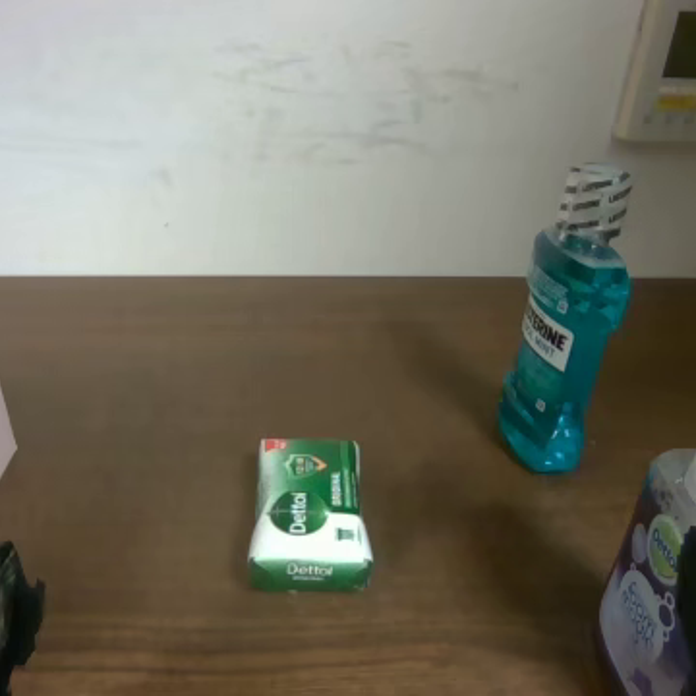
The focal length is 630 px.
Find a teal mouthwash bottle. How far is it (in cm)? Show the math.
Pixel: (579, 277)
Edge pixels: (538, 470), (604, 165)
Apparent size = sqrt((604 - 538)^2 + (470 - 165)^2) = 312 px
Actual size ≈ 17.6 cm
Distance = focal length * actual size / apparent size = 630 * 17.6 / 312 = 35.5 cm
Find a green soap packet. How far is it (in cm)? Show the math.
Pixel: (308, 557)
Edge pixels: (256, 515), (360, 515)
Apparent size = 360 - 256 = 104 px
Actual size ≈ 5.0 cm
Distance = focal length * actual size / apparent size = 630 * 5.0 / 104 = 30.3 cm
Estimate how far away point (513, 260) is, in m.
0.65
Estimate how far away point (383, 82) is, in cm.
55.1
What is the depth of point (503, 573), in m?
0.31
